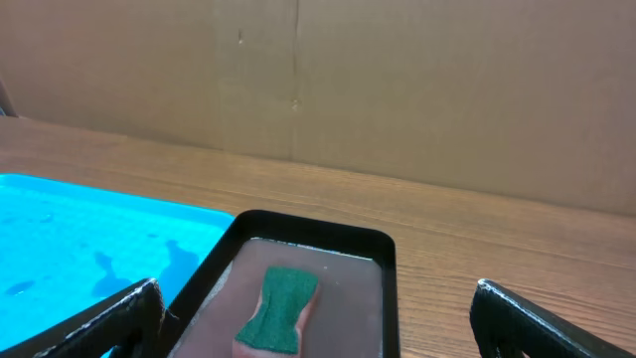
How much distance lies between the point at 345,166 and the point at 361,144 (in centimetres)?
5.6

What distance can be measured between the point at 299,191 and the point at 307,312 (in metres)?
0.27

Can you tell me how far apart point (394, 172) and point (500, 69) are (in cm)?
24.6

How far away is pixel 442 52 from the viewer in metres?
0.51

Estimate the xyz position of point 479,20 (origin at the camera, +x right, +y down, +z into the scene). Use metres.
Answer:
(0.249, -0.238, 0.484)

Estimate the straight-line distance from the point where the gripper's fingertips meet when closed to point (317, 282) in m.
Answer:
0.24

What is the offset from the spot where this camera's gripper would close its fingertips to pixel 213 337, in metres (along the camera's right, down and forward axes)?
(-0.088, 0.103, 0.182)

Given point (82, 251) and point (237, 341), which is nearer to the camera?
point (237, 341)

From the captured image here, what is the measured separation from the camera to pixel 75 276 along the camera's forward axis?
0.33 m

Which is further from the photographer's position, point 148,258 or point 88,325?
point 148,258

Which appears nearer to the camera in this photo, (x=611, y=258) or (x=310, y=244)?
(x=310, y=244)

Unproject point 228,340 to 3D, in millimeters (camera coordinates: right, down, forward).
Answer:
(-75, 140, 275)

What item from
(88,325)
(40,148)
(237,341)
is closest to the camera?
(88,325)

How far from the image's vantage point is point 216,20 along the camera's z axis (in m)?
0.56

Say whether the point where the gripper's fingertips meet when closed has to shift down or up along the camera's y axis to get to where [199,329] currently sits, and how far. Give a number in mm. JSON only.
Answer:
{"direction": "down", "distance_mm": 99}

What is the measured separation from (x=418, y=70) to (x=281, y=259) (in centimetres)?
37.9

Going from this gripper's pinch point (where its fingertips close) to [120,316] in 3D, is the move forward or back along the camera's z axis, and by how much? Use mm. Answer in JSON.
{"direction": "back", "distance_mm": 19}

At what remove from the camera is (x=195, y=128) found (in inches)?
26.65

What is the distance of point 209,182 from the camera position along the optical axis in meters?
0.54

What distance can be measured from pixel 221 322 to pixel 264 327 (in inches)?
1.76

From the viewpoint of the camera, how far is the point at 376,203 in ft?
1.73

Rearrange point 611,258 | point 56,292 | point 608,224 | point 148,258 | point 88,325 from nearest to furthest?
point 88,325 < point 56,292 < point 148,258 < point 611,258 < point 608,224

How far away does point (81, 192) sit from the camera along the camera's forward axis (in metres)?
0.46

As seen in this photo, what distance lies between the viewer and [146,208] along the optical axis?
0.45m

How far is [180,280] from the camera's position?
334 mm

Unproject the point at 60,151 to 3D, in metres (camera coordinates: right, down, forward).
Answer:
(-0.483, -0.049, 0.604)

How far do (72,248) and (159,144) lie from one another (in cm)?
35.0
